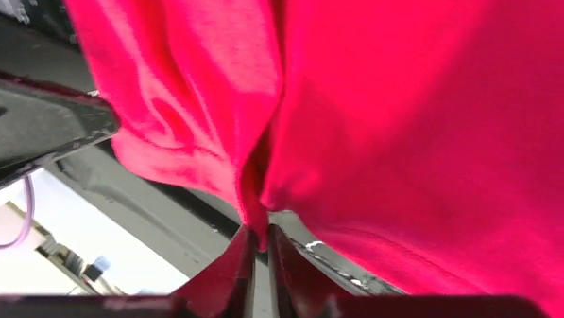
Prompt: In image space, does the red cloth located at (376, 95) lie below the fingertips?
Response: no

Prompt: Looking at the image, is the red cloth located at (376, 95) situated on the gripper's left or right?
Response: right

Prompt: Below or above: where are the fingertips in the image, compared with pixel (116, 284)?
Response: above

